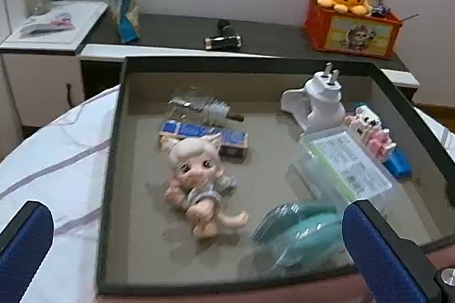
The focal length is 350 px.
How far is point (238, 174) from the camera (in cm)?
29.2
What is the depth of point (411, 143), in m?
0.290
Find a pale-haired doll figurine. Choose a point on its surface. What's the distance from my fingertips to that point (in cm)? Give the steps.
Where the fingertips would meet: at (194, 193), depth ≈ 13.1 cm
Pale-haired doll figurine: at (198, 180), depth ≈ 24.1 cm
Forward = object depth - fingertip depth = 24.1 - 13.1 = 11.0 cm
Right of the fingertips ≈ 0.3 cm
Down from the fingertips ≈ 2.0 cm
Straight-line distance = sqrt(forward^2 + right^2 + down^2) = sqrt(11.0^2 + 0.3^2 + 2.0^2) = 11.2 cm
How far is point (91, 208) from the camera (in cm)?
25.8
